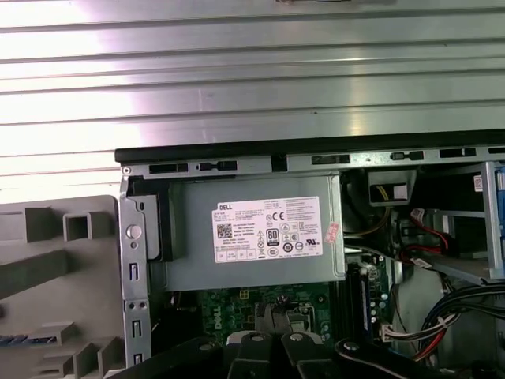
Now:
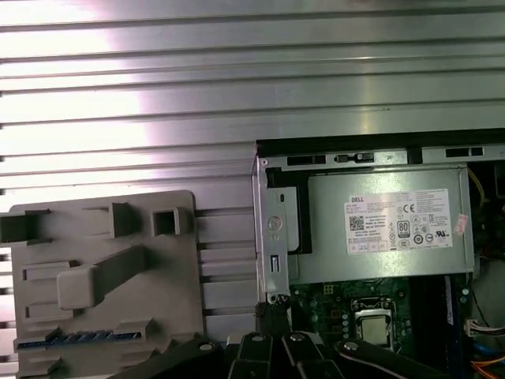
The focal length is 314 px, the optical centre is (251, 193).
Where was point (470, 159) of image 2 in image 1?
[338, 166]
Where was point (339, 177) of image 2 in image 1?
[207, 184]
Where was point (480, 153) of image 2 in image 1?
[348, 160]
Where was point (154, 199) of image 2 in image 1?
[75, 203]
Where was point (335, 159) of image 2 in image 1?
[197, 168]
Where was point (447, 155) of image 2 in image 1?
[313, 163]
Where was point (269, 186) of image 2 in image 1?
[129, 195]
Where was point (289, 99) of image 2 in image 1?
[212, 103]
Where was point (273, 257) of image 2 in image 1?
[132, 265]
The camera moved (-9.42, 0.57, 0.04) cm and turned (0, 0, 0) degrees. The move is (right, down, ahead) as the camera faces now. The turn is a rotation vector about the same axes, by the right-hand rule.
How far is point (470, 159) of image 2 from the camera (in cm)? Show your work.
In image 1: (338, 166)
Lens distortion: small
Corrected for the turn = (338, 166) rotated by (0, 0, 0) degrees = (338, 166)
Disparity in x = 338 − 470 = -132 px
Pixels from centre = 338 − 251 = 87 px
Depth = (focal length × move right − pixels from centre × move ahead) / disparity = (314 × (-9.42) − 87 × 0.04) / (-132) = (-2957.88 − 3.48) / (-132) = -2961.36 / (-132) = 22.4 cm
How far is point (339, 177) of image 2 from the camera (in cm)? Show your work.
In image 1: (207, 184)
Lens distortion: small
Corrected for the turn = (207, 184) rotated by (0, 0, 0) degrees = (207, 184)
Disparity in x = 207 − 339 = -132 px
Pixels from centre = 207 − 251 = -44 px
Depth = (focal length × move right − pixels from centre × move ahead) / disparity = (314 × (-9.42) − (-44) × 0.04) / (-132) = (-2957.88 − (-1.76)) / (-132) = -2956.12 / (-132) = 22.4 cm
